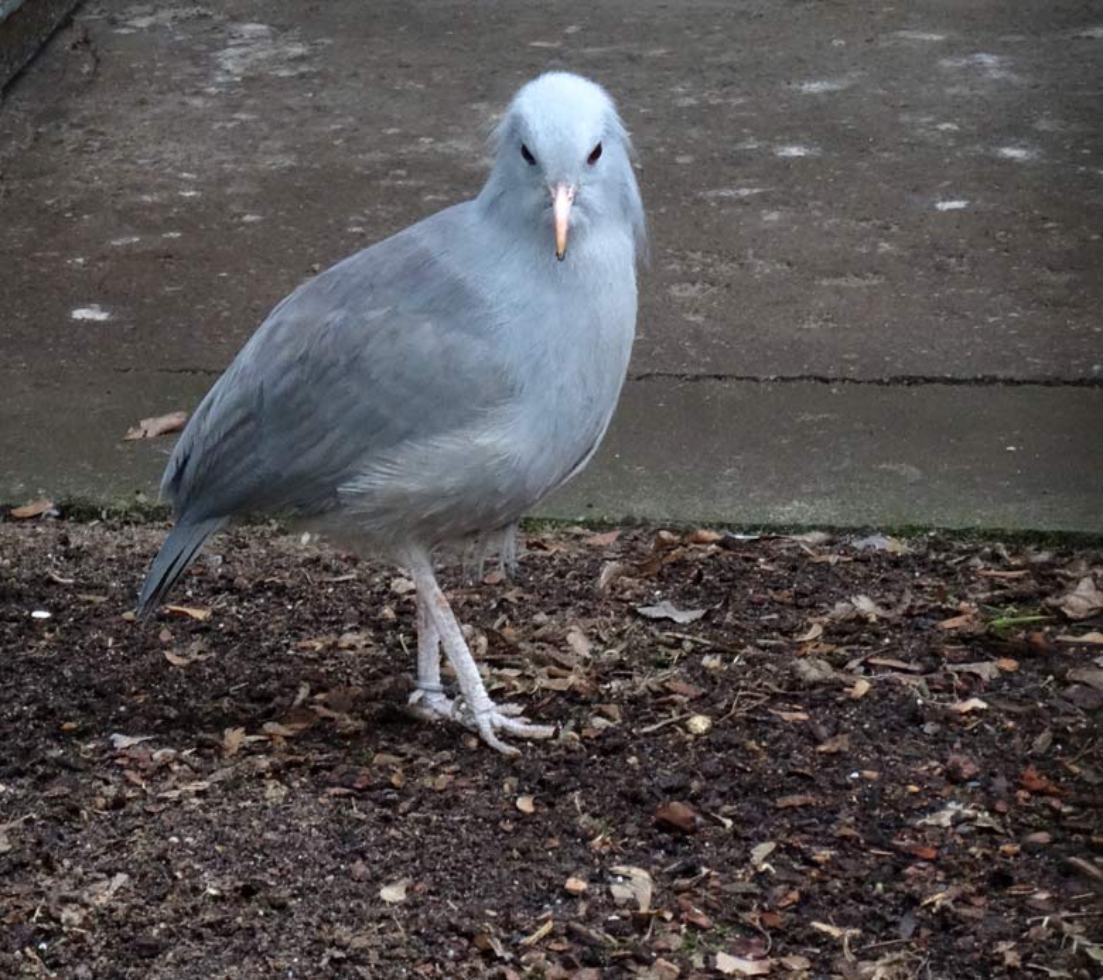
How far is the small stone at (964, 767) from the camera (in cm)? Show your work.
Endpoints: (945, 767), (979, 768)
Actual size ≈ 7.0 cm
Size in the image = √((979 - 945)² + (768 - 767)²) = 34 px
Focal length ≈ 1910 px
Distance = focal length × actual size / size in the image = 1910 × 7.0 / 34 = 393.2 cm
